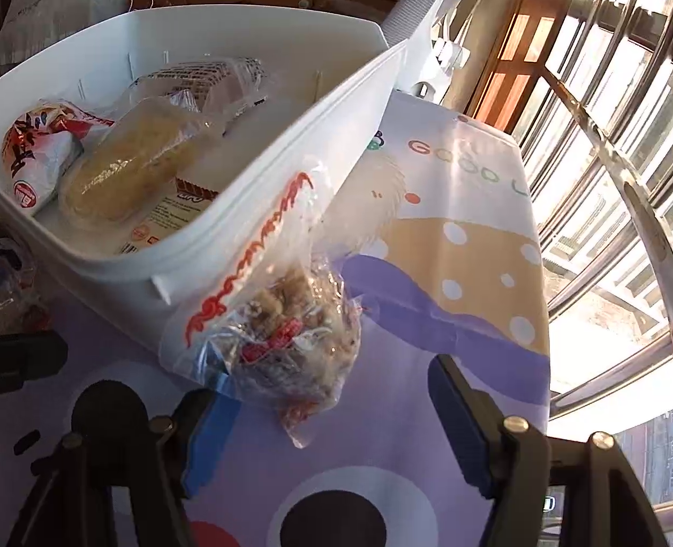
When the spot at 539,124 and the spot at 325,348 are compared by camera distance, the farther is the spot at 539,124.
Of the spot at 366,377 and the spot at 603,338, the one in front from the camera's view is the spot at 366,377.
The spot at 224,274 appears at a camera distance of 0.07 meters.
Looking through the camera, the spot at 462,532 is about 0.10 meters away.
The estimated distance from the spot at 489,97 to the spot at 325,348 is 0.70 meters.
